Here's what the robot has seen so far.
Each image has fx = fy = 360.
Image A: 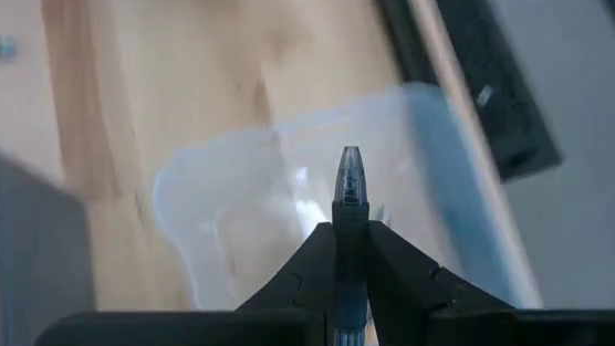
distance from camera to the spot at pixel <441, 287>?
6.6 centimeters
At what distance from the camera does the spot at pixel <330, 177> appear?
24.8 centimeters
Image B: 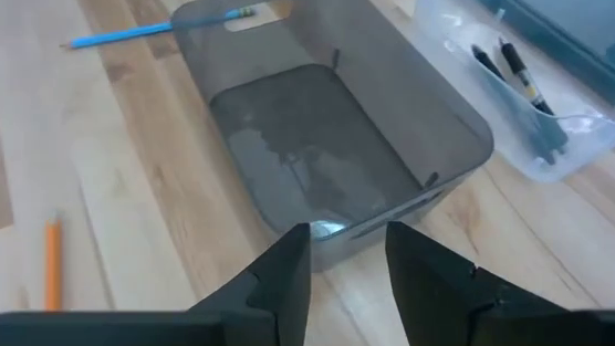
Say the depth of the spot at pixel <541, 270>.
24.4 centimeters
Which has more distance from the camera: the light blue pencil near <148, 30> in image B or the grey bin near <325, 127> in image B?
The light blue pencil
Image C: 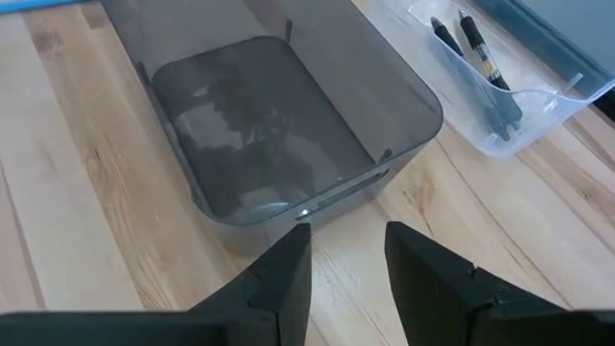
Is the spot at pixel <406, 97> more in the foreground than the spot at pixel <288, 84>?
Yes
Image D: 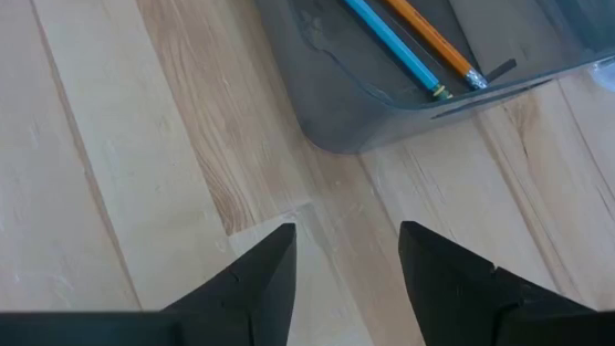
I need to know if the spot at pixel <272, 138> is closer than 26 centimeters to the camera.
Yes
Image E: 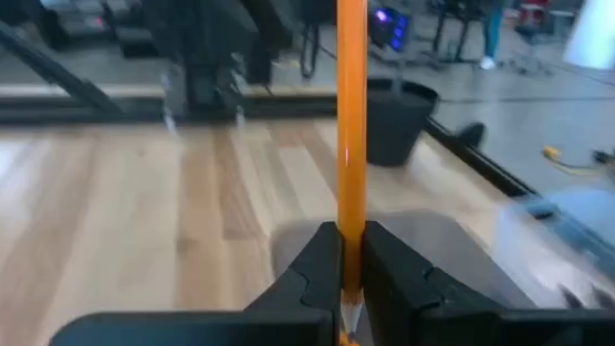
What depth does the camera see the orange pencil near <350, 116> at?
10.8 centimeters
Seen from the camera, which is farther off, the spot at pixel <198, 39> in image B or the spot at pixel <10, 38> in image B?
The spot at pixel <10, 38> in image B
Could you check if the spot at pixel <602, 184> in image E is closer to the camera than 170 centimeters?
No
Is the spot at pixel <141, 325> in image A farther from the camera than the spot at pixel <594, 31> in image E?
No
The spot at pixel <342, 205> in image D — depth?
18.4 centimeters
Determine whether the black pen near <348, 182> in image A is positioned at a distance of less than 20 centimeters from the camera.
Yes
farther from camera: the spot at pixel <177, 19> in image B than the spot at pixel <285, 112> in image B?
No
